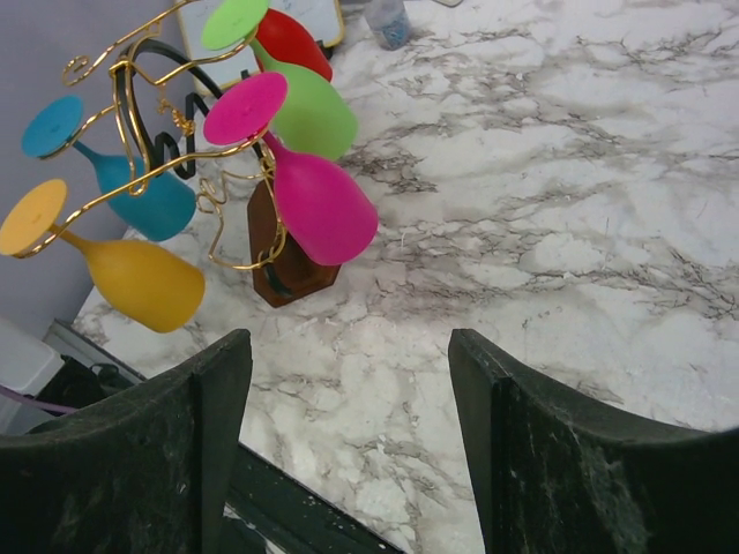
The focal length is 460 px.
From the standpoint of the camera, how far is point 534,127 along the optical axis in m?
0.54

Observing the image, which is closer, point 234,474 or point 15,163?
point 234,474

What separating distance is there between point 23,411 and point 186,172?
598 mm

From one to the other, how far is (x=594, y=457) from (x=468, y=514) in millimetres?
413

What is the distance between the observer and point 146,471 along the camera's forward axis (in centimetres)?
7.6

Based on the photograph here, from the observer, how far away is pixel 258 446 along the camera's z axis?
53.5 centimetres

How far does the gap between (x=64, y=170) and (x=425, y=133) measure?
0.59 metres

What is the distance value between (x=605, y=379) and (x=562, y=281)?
0.10 m

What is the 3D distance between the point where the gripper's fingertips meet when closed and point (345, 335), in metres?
0.40

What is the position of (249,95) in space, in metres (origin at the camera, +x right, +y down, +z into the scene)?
(-0.093, -0.141, 0.347)

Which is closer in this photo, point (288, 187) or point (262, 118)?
point (262, 118)

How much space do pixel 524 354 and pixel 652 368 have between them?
110mm

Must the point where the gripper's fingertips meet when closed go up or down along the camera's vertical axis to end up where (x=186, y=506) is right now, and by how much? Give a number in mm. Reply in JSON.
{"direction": "down", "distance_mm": 28}

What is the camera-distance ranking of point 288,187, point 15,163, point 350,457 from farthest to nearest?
1. point 15,163
2. point 350,457
3. point 288,187

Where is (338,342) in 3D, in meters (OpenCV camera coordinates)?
(-0.039, 0.075, 0.542)

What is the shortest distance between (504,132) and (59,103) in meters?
0.49

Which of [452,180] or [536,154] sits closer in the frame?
[536,154]

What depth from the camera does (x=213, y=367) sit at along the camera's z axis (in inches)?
4.30

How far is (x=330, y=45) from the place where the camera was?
28.55 inches

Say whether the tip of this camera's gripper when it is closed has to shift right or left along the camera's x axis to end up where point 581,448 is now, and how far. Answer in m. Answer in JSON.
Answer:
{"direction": "right", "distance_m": 0.035}

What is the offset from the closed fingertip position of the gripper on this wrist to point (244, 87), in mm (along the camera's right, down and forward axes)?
(-93, -169, 205)

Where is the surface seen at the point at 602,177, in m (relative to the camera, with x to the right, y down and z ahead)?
(0.247, -0.109, 0.483)

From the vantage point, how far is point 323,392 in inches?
20.67

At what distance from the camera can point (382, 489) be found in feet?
1.50

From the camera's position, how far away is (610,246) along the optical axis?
0.45m

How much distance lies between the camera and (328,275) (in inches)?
22.48

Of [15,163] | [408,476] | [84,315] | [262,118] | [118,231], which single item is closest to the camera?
[262,118]
